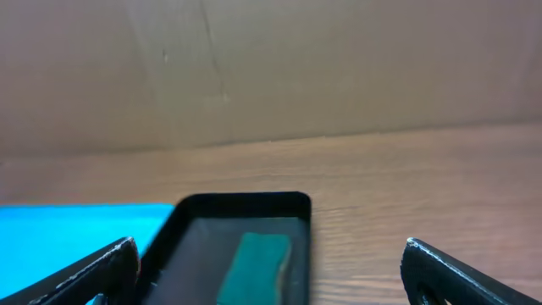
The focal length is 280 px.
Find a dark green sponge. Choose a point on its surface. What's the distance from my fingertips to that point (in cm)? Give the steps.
Where the fingertips would meet: pixel (268, 252), depth ≈ 9.5 cm
Dark green sponge: pixel (251, 287), depth ≈ 25.7 cm
Ahead = object depth − fingertip depth = 25.7 − 9.5 = 16.2 cm
Right of the fingertips ≈ -1.6 cm
Down from the fingertips ≈ 9.3 cm
Distance = √(ahead² + right² + down²) = √(16.2² + (-1.6)² + 9.3²) = 18.7 cm
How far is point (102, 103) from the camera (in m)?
0.647
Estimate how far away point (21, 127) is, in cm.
71.3
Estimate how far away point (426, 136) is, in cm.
55.8
